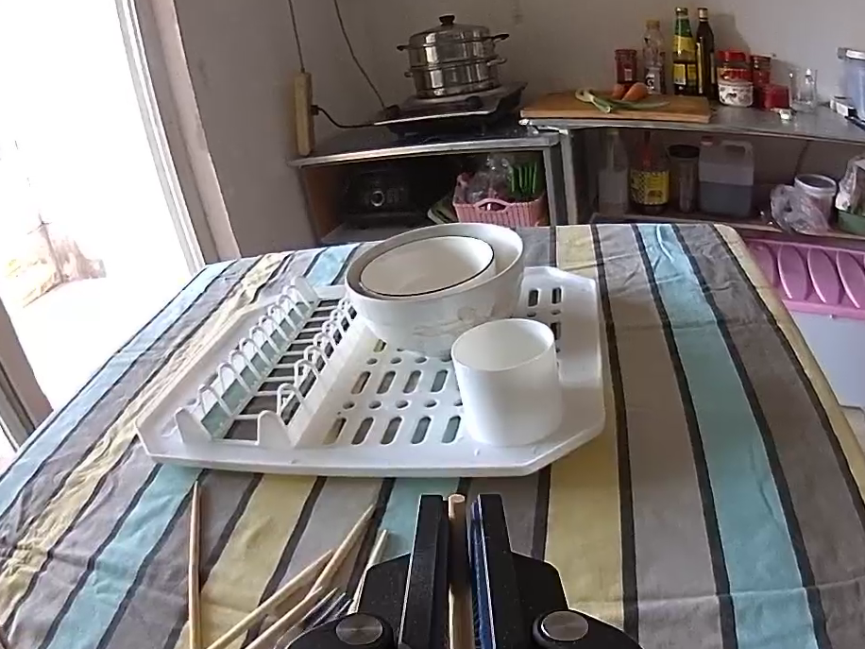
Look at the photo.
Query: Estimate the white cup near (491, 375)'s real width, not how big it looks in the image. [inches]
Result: 2.5 in or so.
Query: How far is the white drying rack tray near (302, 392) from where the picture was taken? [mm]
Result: 479 mm, roughly.
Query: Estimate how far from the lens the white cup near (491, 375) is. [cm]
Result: I'd estimate 35.0 cm.
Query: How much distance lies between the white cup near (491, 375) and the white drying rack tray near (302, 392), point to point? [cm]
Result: 19.8 cm or so.
